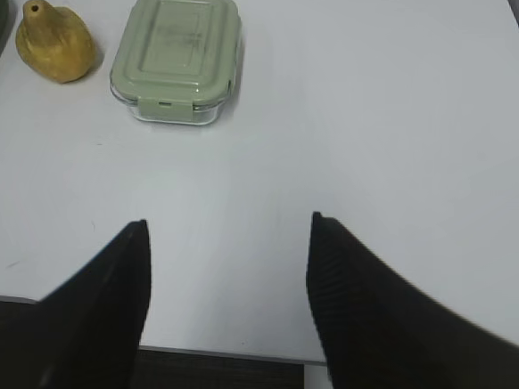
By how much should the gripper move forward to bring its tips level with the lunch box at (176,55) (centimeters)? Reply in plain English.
Looking down the gripper's axis, the fingertips are behind the lunch box at (176,55) by 28.4 centimeters.
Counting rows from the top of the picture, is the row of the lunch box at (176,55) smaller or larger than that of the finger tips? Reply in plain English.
The row number is smaller for the lunch box at (176,55).
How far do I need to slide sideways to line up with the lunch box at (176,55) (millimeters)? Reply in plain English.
The side offset from the fingertips to the lunch box at (176,55) works out to 43 millimeters to the left.
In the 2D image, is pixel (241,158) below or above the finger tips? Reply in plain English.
In the 2D image, pixel (241,158) is above the finger tips.
